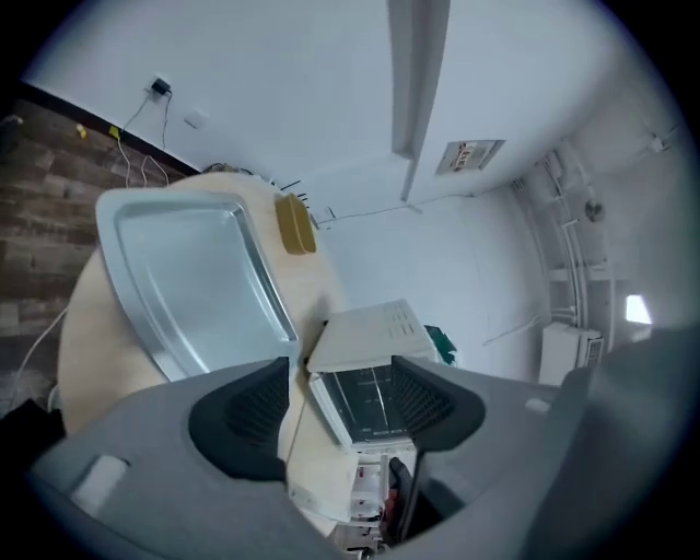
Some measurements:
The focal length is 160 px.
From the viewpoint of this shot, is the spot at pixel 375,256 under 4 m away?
Yes

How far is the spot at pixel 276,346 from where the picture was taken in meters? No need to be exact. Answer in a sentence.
The spot at pixel 276,346 sits about 0.27 m away.

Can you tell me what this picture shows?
A fisheye view past two dark gripper fingers shows a round table with a large metal tray, a yellowish container and a white toaster oven, in a room with white walls.

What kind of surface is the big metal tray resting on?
It is resting on a round, light wood-coloured table.

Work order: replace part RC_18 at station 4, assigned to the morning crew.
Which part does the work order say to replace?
RC_18

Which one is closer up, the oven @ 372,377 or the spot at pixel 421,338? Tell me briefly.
The spot at pixel 421,338.

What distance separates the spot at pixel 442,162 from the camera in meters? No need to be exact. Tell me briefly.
Close to 1.08 m.

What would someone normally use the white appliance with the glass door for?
Baking or toasting food

